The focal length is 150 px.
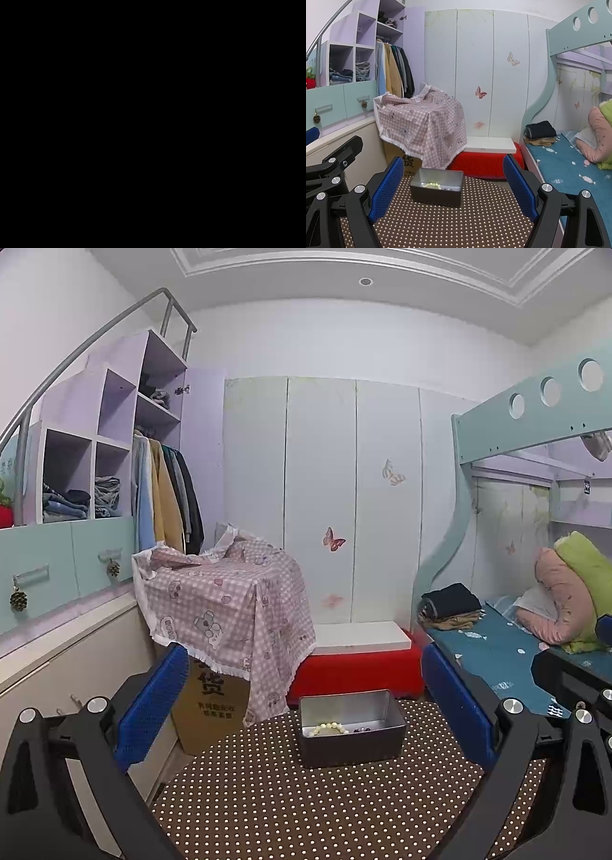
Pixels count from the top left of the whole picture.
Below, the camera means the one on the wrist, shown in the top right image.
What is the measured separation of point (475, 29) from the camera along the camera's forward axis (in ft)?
4.61

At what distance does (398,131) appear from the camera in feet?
3.33

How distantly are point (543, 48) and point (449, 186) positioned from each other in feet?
5.50

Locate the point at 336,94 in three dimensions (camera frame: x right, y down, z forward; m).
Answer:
(-0.777, -0.185, 0.708)

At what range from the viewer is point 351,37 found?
767 millimetres

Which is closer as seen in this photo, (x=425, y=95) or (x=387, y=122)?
(x=387, y=122)

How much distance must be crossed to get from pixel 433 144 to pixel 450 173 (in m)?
0.52

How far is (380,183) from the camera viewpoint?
80 mm

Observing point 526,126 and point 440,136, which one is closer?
point 440,136

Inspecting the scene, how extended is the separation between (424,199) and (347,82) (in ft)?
3.14

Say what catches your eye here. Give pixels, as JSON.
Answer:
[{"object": "teal candy-print bedsheet", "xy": [576, 176]}]

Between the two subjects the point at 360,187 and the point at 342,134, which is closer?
the point at 360,187

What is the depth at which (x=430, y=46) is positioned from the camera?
1.52 m

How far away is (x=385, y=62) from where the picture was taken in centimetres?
110.8

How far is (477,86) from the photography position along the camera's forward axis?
1.60 m

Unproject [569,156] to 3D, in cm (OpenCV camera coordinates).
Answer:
(103.9, 30.9, 111.5)

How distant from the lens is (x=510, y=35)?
4.483 feet

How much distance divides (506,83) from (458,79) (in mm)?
522
